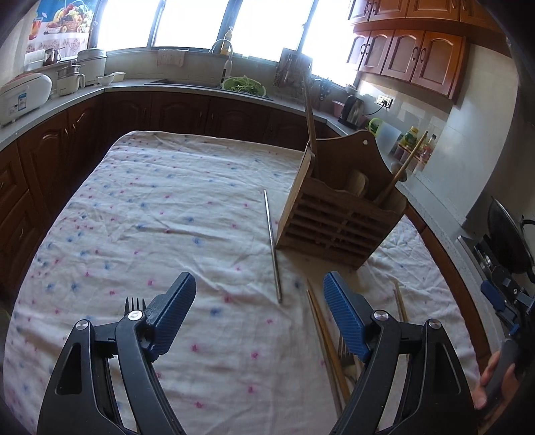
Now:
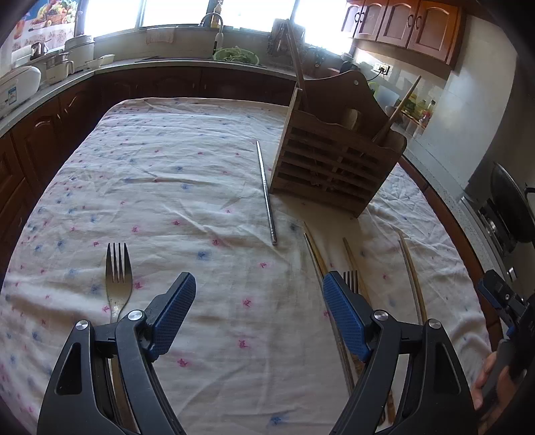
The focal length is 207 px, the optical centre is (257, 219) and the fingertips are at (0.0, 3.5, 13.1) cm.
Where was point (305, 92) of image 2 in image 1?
[317, 156]
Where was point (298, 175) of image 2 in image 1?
[304, 234]
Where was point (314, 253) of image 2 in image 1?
[315, 309]
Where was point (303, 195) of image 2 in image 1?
[307, 251]
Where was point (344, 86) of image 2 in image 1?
[354, 145]
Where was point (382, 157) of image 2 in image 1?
[384, 219]
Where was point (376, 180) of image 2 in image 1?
[376, 239]
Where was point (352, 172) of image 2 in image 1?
[355, 233]
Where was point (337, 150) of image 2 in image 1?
[343, 214]
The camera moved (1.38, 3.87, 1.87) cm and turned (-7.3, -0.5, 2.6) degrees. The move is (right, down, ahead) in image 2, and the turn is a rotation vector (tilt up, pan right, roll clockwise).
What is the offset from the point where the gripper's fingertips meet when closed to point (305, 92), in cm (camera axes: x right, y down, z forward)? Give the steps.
Match in image 1: (317, 156)
Lens distortion: too large to triangulate
Estimated depth ≈ 21.5 cm
Right of the camera ≈ 5.9 cm
Down from the camera ≈ -15.7 cm
Offset = (right, down, depth) − fingertips = (5.9, -15.7, 21.5) − (0.0, 3.5, 13.1) = (5.9, -19.2, 8.4) cm
If I closed now, would that point be between the fingertips? no
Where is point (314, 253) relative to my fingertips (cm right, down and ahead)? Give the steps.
Match in image 1: (315, 309)
Lens distortion: too large to triangulate
Estimated depth ≈ 22.0 cm
Right of the camera ≈ 6.3 cm
Down from the camera ≈ 3.7 cm
Offset = (right, down, depth) − fingertips = (6.3, 3.7, 22.0) − (0.0, 3.5, 13.1) = (6.3, 0.2, 8.9) cm
If I closed now, would that point be between the fingertips? no
